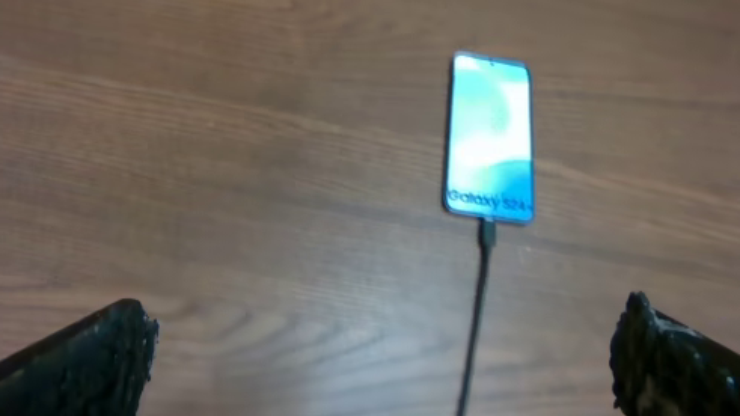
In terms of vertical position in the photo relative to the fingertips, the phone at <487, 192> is further up.
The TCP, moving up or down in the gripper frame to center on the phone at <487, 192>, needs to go 13cm down.
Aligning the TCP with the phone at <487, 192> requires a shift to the right.
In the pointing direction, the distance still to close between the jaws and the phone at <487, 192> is 27cm.
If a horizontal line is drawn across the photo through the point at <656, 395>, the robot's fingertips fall above it.
